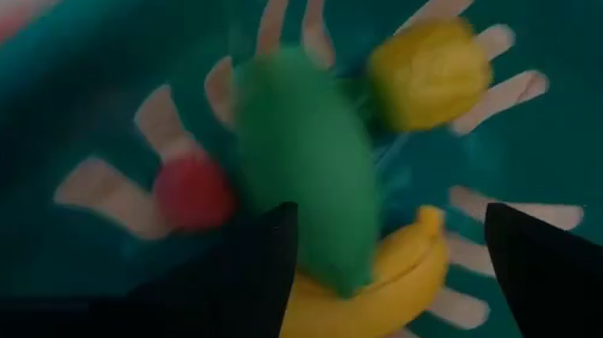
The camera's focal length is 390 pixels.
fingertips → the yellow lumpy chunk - 7.1 centimetres
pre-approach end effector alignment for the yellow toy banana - left: 0.1 centimetres and down: 3.0 centimetres
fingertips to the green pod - 3.5 centimetres
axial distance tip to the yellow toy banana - 1.3 centimetres
